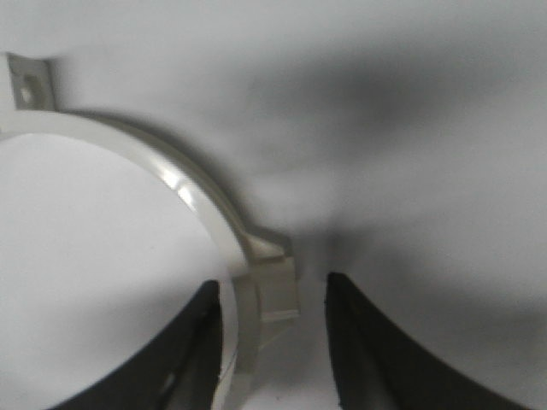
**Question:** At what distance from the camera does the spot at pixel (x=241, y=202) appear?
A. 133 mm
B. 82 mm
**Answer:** A.

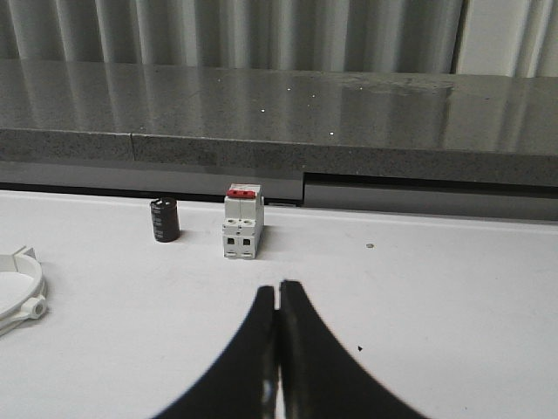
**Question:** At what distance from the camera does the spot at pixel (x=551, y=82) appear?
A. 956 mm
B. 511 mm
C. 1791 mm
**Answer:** A.

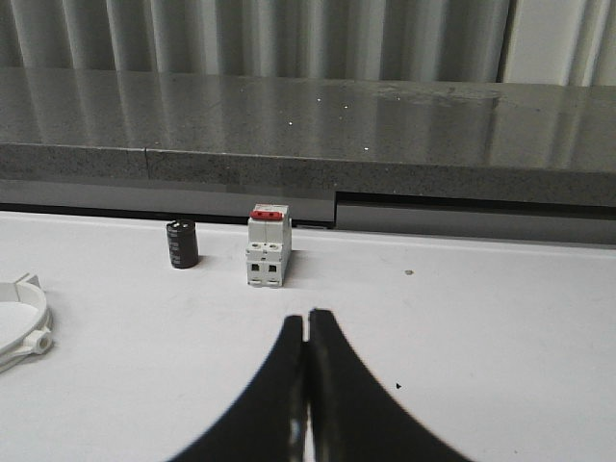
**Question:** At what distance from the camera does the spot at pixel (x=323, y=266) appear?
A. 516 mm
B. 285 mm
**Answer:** A.

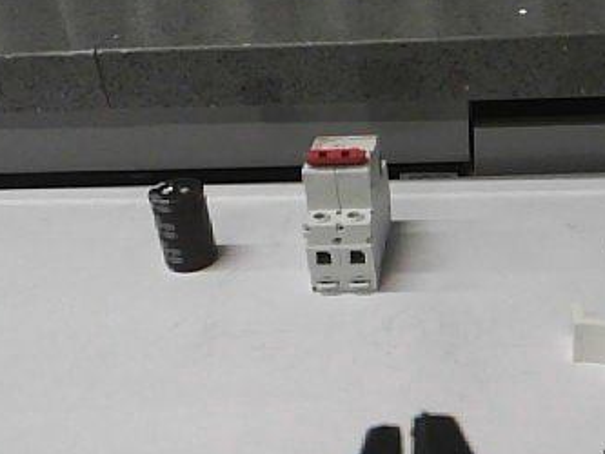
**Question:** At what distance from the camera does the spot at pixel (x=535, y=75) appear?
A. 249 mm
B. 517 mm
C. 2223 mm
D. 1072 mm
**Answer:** B.

